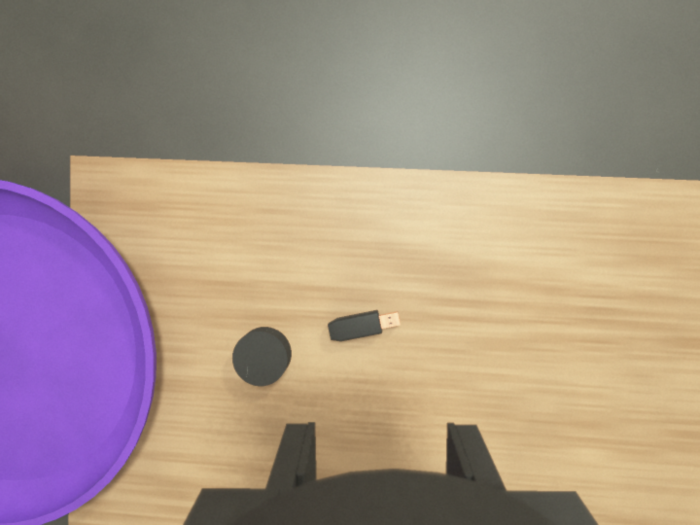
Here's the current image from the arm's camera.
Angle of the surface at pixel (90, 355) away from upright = 90 degrees
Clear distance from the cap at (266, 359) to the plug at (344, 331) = 2.8 cm
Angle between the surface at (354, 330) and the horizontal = 0 degrees
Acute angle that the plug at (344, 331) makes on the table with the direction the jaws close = 12 degrees
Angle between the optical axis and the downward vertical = 6 degrees
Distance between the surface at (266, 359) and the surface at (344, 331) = 5.1 cm
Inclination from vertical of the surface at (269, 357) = 90 degrees
